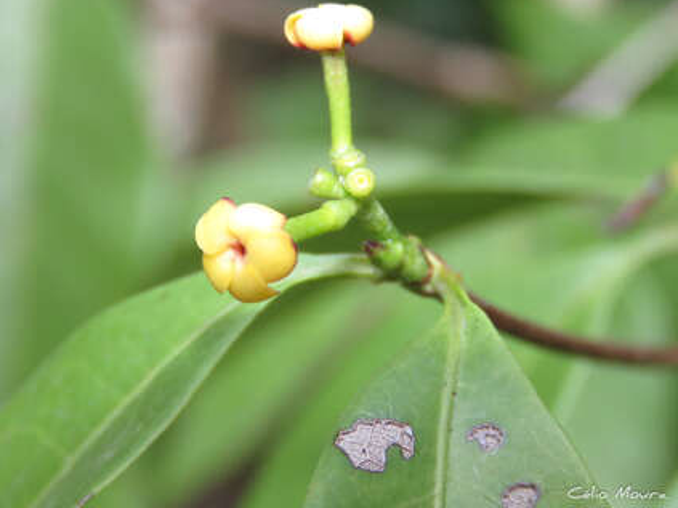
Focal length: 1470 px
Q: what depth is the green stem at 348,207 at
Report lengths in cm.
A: 13.8
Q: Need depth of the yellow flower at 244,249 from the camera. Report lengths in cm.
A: 13.5
